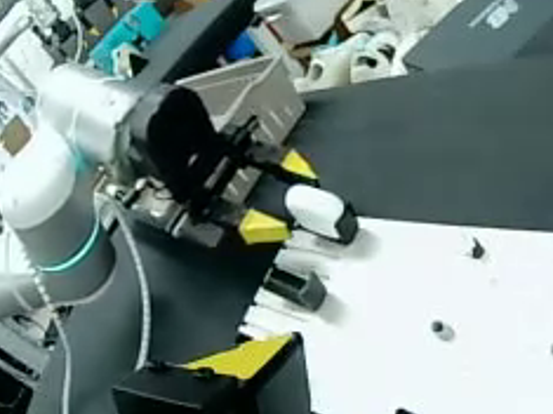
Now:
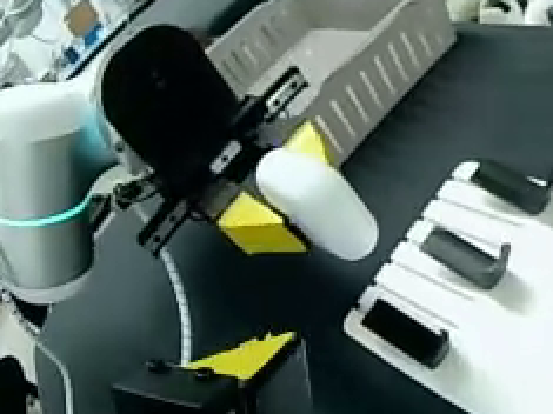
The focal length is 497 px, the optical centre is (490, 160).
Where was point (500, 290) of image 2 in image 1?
[325, 311]
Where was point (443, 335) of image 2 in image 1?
hidden
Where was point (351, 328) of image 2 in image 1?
hidden
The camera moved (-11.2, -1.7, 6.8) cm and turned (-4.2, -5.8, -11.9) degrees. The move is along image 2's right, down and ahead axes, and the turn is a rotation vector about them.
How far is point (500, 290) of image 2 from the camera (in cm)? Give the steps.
Match in image 1: (325, 311)
Lens distortion: too large to triangulate
Estimated depth ~ 29.9 cm
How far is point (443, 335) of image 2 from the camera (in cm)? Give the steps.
Match in image 1: hidden, so can't triangulate
Estimated depth ~ 25.0 cm
